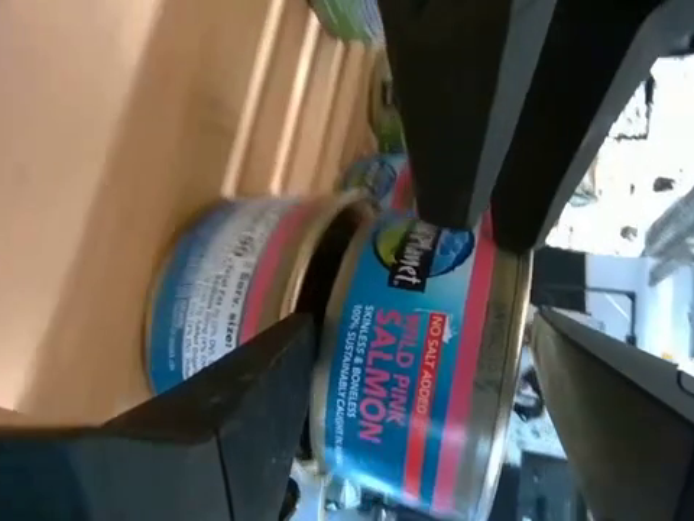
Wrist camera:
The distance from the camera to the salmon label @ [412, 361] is 0.114 meters.
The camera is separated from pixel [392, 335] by 0.116 meters.
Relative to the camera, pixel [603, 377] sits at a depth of 0.078 meters.
